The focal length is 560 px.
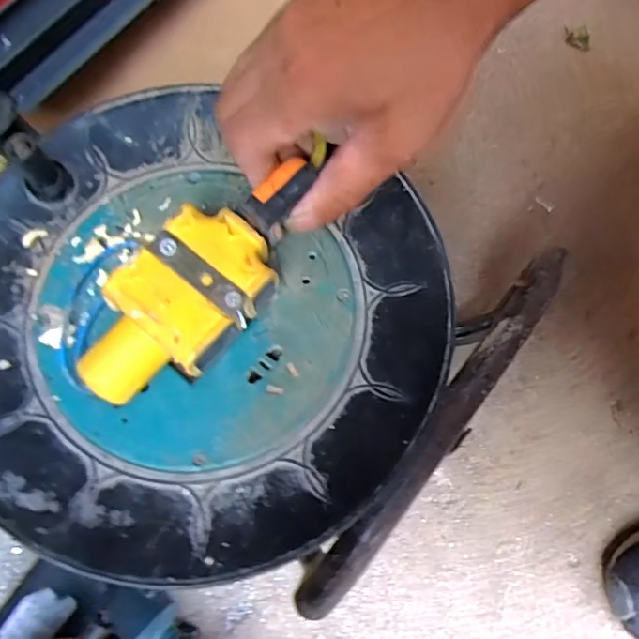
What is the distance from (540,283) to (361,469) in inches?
5.28

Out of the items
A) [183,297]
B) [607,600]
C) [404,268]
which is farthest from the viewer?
[607,600]

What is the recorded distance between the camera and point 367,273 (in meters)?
0.314

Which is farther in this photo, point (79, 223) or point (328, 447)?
point (79, 223)

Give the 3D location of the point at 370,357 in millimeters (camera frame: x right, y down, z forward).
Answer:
(27, 20, 299)

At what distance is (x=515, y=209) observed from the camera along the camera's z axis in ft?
1.695

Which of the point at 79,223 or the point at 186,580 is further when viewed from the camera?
the point at 79,223

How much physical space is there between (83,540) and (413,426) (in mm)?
162

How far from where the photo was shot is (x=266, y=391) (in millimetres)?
291

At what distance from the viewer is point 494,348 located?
283 millimetres

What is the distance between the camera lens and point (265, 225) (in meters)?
0.286

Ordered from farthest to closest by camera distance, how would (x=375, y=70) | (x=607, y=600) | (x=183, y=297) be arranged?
(x=607, y=600) → (x=183, y=297) → (x=375, y=70)

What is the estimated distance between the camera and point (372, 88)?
0.809 feet

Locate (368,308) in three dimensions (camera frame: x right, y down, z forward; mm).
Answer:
(27, -6, 307)

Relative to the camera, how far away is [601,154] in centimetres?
52.7

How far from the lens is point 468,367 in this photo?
11.16 inches

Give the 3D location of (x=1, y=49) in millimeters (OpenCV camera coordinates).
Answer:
(-237, -202, 422)

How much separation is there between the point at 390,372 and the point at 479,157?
31.9 centimetres

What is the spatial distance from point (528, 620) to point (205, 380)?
0.309 meters

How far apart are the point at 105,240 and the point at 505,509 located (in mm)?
349

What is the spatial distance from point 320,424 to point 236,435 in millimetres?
42

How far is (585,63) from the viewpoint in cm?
55.5

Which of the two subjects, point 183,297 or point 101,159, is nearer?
point 183,297
